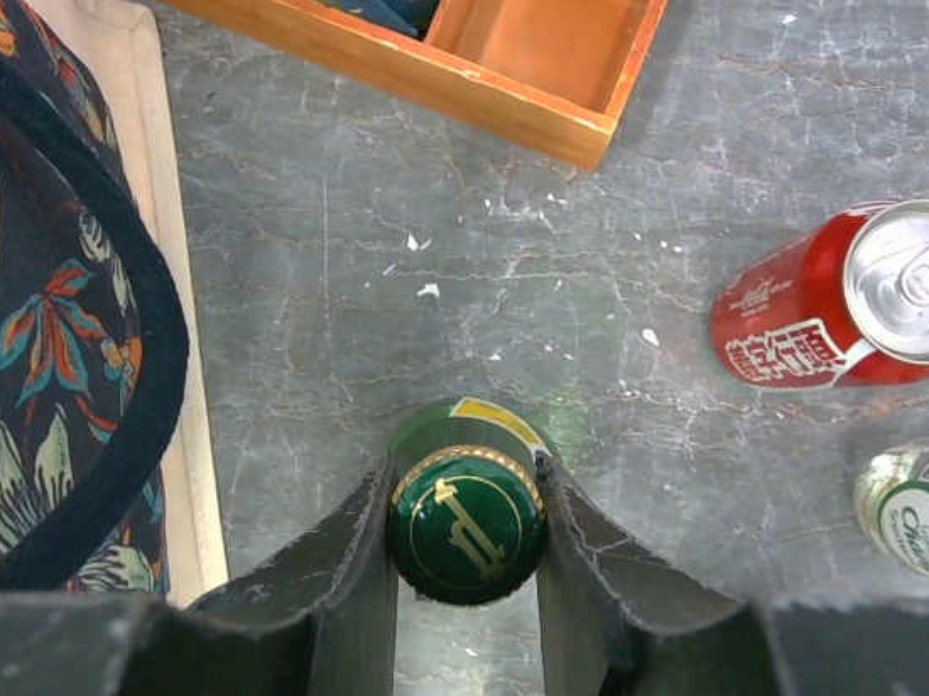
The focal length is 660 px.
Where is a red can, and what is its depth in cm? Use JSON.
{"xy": [894, 288], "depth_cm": 21.2}
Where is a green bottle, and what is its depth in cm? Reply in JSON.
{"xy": [467, 529], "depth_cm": 10.1}
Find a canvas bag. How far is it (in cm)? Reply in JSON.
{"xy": [71, 333], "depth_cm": 20.9}
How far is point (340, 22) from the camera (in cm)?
27.8
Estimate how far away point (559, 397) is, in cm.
32.4
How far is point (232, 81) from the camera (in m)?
0.324
